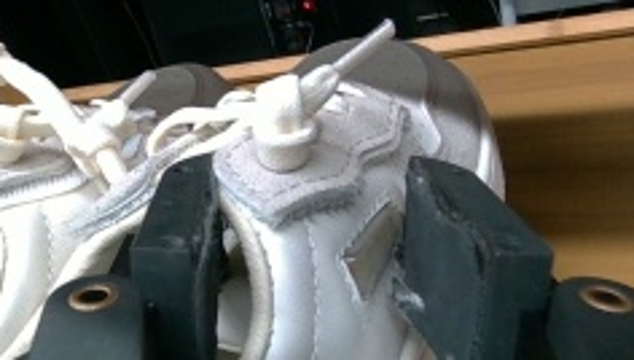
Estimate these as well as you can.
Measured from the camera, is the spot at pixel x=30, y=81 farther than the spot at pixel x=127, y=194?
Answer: Yes
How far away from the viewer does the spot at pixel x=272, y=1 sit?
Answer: 1999 mm
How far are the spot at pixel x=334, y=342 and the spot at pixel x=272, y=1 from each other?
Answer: 2025 mm
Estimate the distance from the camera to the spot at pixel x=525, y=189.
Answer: 209 mm
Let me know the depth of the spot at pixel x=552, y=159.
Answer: 218 mm
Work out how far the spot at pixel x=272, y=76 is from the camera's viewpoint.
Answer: 344 mm
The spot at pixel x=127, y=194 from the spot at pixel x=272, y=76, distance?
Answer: 241 mm
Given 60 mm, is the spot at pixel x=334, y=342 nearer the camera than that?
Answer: No
